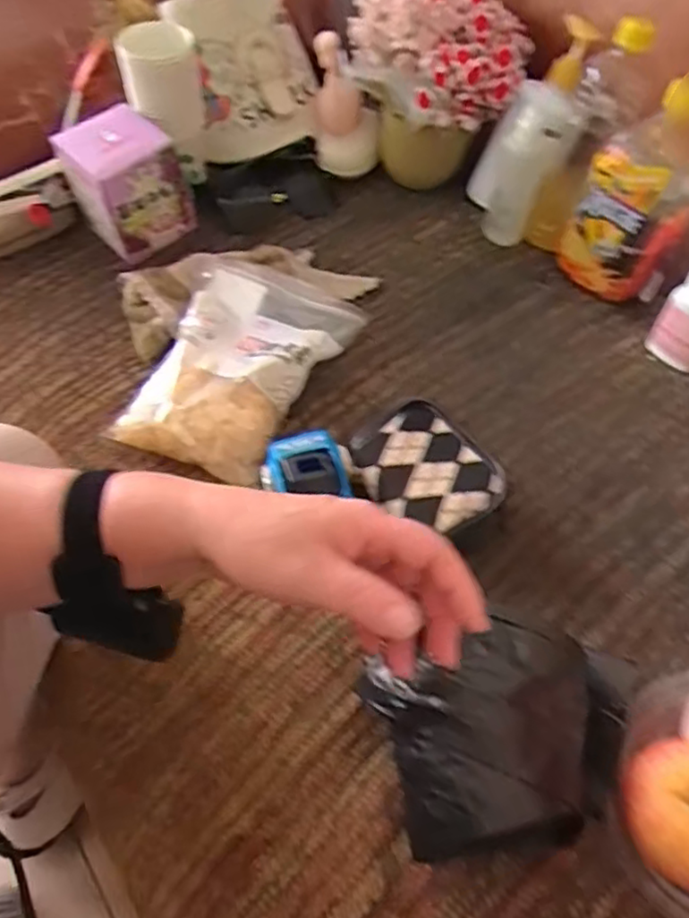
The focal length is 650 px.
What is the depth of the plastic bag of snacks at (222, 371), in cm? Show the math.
Opposite edges: (289, 276), (187, 464)
Physical size: about 20.0 cm
Size in the image = sqrt((289 - 187)^2 + (464 - 276)^2) = 214 px
Depth = focal length * physical size / size in the image = 650 * 20.0 / 214 = 60.7 cm
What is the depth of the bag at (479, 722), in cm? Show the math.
Opposite edges: (356, 687), (634, 687)
Physical size: about 17.3 cm
Size in the image = 634 - 356 = 278 px
Depth = focal length * physical size / size in the image = 650 * 17.3 / 278 = 40.4 cm
